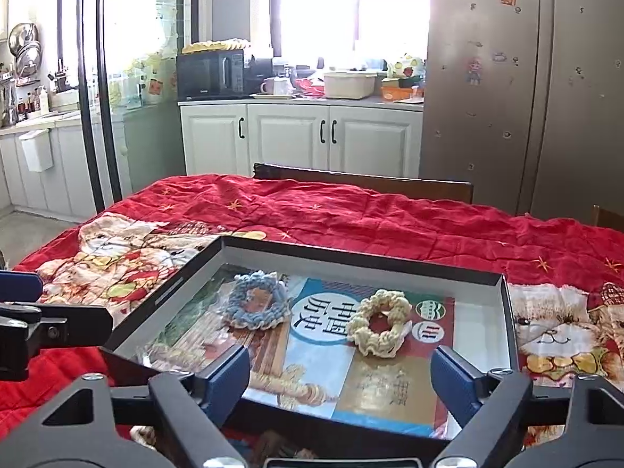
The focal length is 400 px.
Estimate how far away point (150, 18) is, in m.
1.80
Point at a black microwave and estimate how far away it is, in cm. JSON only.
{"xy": [206, 75], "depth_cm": 192.0}
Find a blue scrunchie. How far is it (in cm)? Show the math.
Pixel: (277, 310)
Endpoints: (225, 307), (286, 295)
Apparent size = √((286 - 225)² + (307 - 295)²) = 62 px
True size ≈ 6.0 cm
Depth = focal length × true size / apparent size = 400 × 6.0 / 62 = 38.7 cm
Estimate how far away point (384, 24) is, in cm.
194.6
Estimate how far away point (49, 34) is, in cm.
253.0
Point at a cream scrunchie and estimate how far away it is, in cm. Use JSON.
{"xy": [384, 344], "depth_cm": 32.2}
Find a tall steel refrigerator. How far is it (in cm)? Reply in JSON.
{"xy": [549, 15], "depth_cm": 104.2}
